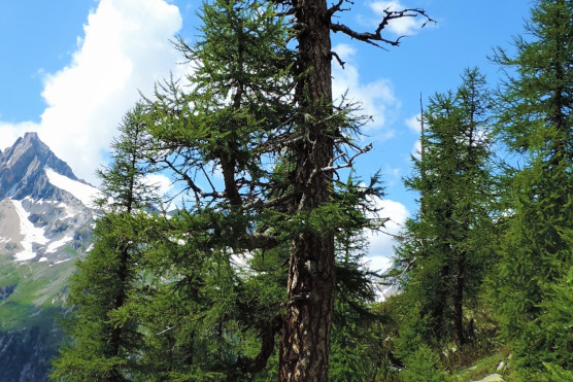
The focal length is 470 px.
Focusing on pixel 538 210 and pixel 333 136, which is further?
pixel 538 210

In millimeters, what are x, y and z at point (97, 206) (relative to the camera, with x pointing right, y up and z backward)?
(-7527, -613, -18309)

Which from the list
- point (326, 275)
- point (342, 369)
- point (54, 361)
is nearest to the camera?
point (326, 275)

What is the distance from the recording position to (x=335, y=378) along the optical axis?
910cm

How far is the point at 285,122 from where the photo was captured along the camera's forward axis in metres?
7.20

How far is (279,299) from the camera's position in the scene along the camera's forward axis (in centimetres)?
785

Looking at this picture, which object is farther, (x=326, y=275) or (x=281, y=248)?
(x=281, y=248)

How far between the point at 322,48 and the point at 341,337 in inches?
207

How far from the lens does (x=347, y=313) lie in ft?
29.1

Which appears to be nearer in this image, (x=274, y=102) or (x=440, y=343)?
(x=274, y=102)

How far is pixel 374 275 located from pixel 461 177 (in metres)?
13.4

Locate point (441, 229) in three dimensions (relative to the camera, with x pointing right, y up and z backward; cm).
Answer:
(661, -164, -2079)

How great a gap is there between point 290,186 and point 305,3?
10.2 ft

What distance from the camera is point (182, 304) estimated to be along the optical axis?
696 centimetres

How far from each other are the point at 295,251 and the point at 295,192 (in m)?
0.90

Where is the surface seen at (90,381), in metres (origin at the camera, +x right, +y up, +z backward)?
(-7.92, -7.67, -18.48)

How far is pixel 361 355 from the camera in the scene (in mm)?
9387

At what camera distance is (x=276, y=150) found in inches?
295

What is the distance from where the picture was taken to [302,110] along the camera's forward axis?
23.3 ft

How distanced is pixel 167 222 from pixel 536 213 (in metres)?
9.12

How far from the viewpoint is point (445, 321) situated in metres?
22.0

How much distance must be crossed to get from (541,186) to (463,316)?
1213 centimetres

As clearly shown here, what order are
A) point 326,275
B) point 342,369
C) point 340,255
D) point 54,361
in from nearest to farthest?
point 326,275, point 342,369, point 340,255, point 54,361
